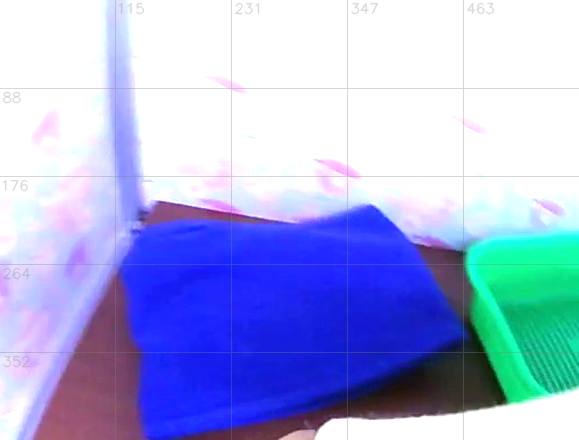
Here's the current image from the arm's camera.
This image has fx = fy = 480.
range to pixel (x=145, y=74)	613 millimetres
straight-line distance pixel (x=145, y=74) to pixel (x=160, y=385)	405 millimetres
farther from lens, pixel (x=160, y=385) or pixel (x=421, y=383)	Pixel (x=421, y=383)
